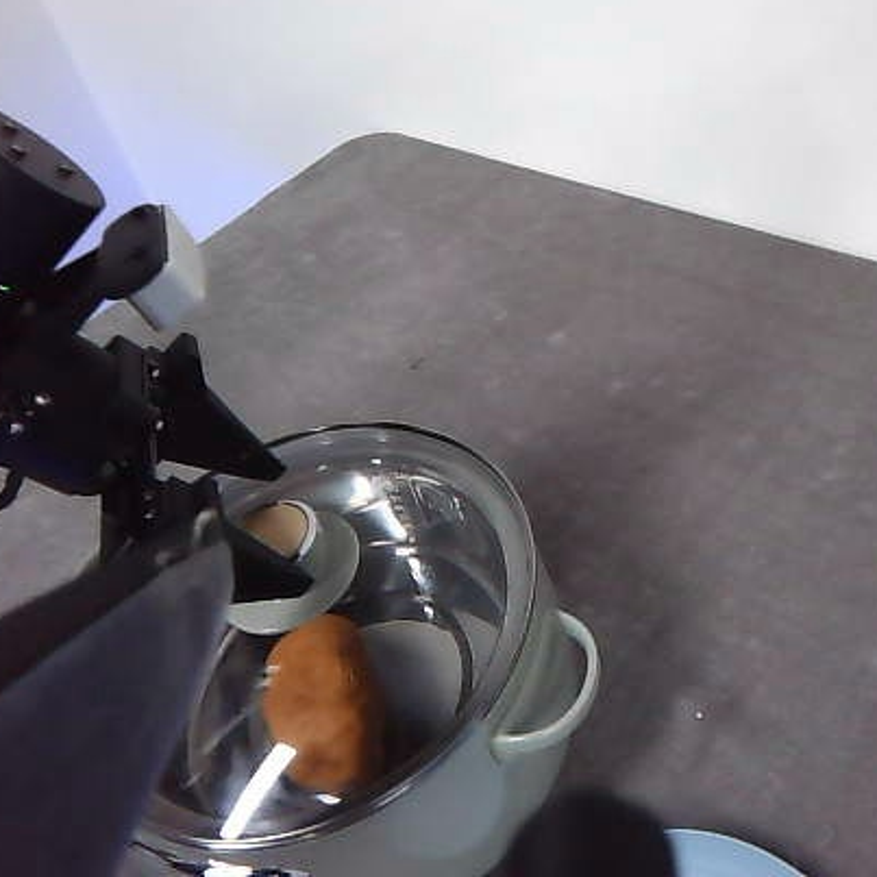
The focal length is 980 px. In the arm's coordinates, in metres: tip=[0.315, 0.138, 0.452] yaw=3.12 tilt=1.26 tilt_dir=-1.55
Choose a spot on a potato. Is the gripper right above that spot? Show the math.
Potato: at (323, 697)
Where the gripper would land: below the picture
Offset right in the picture ≈ -0.136 m
Offset up in the picture ≈ 0.150 m
Picture right, in the arm's axes = (cos(yaw), sin(yaw)) = (cos(3.12), sin(3.12)) = (-1.000, 0.022)
Picture up, in the arm's axes = (-sin(yaw), cos(yaw)) = (-0.022, -1.000)
Move = offset right * picture right + offset up * picture up = -0.136 * (-1.000, 0.022) + 0.150 * (-0.022, -1.000) = (0.133, -0.153) m
Goal = tip + move = (0.315, 0.138) + (0.133, -0.153) = (0.448, -0.015) m
Distance to move = sqrt(0.133^2 + (-0.153)^2) = 0.203 m
Lined up (within 0.02 m)? 0.203 >= 0.02, so no
